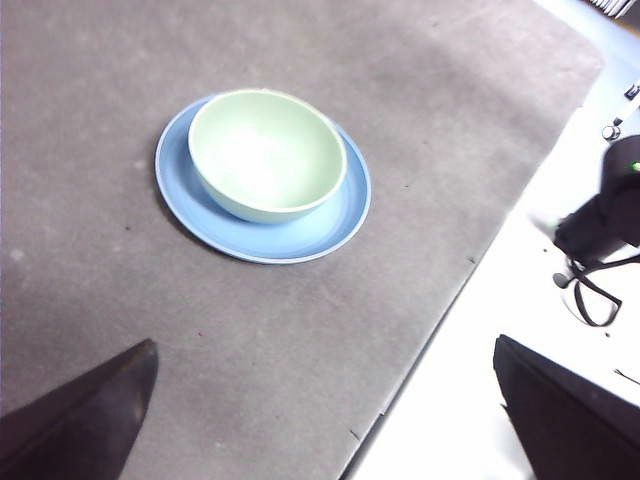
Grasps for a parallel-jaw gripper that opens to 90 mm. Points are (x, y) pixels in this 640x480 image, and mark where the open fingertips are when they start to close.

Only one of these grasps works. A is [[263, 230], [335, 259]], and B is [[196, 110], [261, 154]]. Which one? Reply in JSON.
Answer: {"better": "B", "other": "finger_hits_object"}

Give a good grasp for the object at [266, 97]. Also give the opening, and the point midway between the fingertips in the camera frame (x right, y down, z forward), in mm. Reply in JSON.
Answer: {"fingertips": [[182, 153], [275, 181]], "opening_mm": 90, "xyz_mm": [-93, -70, 434]}

